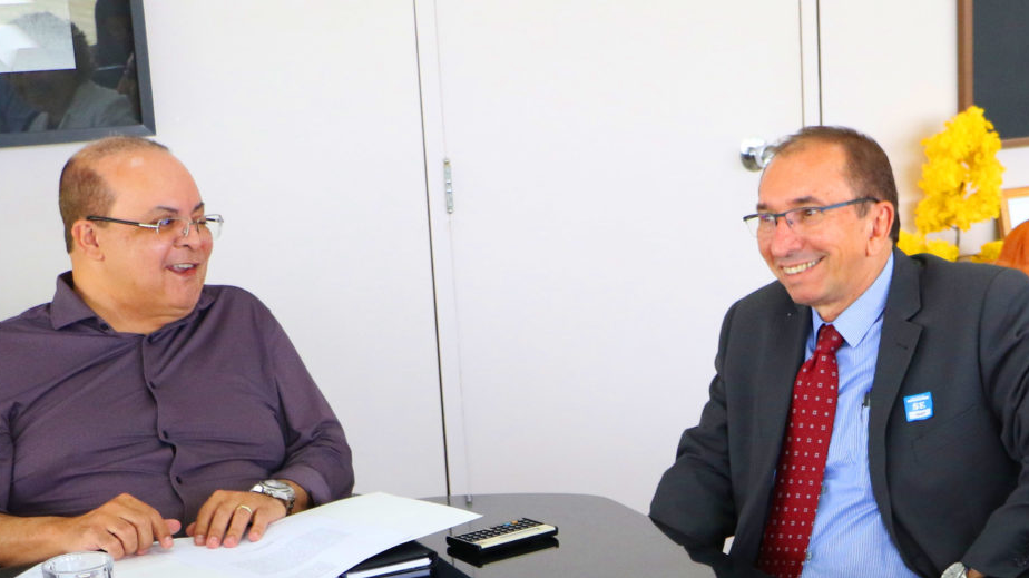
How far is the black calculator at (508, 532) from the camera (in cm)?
167.4
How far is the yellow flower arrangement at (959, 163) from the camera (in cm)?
344.1
